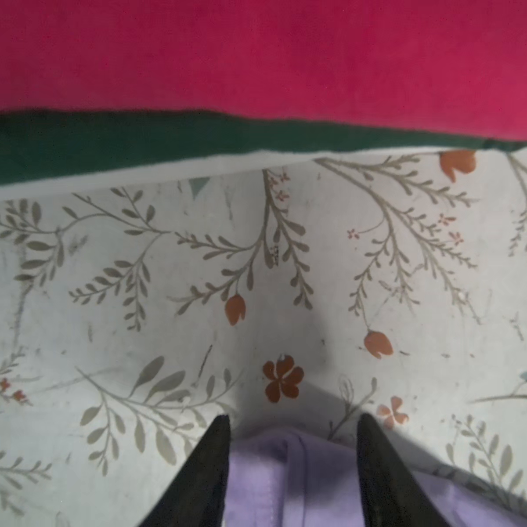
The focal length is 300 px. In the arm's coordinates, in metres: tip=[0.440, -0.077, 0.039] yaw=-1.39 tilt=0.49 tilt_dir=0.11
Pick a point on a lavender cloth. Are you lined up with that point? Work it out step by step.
Lavender cloth: pixel (284, 498)
Going straight down, the gripper lands at: (287, 404)
Gap right in the picture: about -0.001 m
Gap up in the picture: about -0.027 m
Picture right, in the arm's axes = (cos(yaw), sin(yaw)) = (cos(-1.39), sin(-1.39)) = (0.180, -0.984)
Picture up, in the arm's axes = (-sin(yaw), cos(yaw)) = (0.984, 0.180)
Move = gap right * picture right + gap up * picture up = -0.001 * (0.180, -0.984) + (-0.027) * (0.984, 0.180) = (-0.027, -0.004) m
New position = tip + move = (0.440, -0.077) + (-0.027, -0.004) = (0.413, -0.081) m
Length of the move = sqrt((-0.027)^2 + (-0.004)^2) = 0.027 m
Lined up (within 0.02 m)? 0.027 >= 0.02, so no
